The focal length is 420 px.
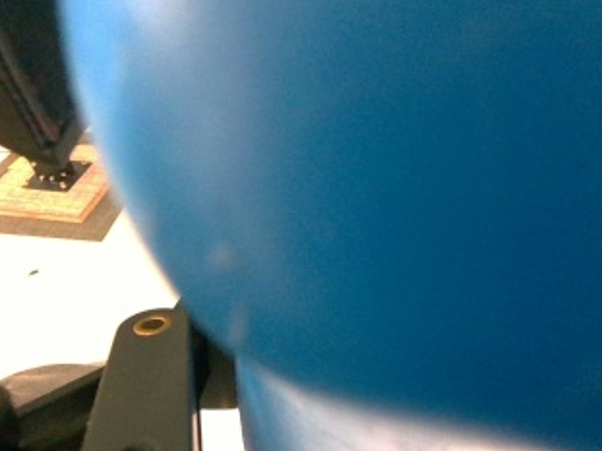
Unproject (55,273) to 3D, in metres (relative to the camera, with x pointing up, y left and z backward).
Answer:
(-0.153, 0.772, -1.359)

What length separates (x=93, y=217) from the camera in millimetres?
1555

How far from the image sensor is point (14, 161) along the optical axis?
182.4cm

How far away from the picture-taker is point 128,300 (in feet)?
4.18

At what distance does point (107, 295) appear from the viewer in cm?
129.2

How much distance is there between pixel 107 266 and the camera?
1.38 m

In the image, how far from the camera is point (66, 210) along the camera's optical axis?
1.58m

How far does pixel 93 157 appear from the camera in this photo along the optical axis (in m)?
1.84

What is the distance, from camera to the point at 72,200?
1626mm

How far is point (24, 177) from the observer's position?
174.4 cm
